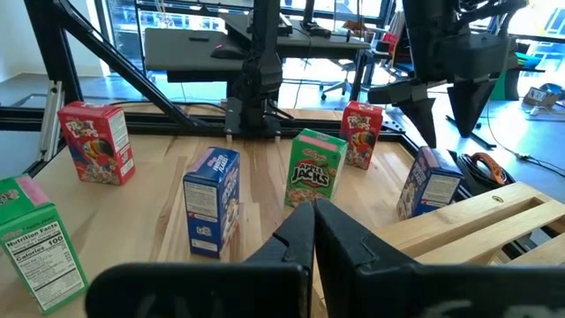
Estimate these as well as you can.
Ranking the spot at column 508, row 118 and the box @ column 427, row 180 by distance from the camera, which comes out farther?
spot at column 508, row 118
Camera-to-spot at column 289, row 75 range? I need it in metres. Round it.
3.5
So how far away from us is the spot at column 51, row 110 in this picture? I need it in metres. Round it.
0.5
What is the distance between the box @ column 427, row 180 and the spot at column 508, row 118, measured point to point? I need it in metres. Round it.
4.1
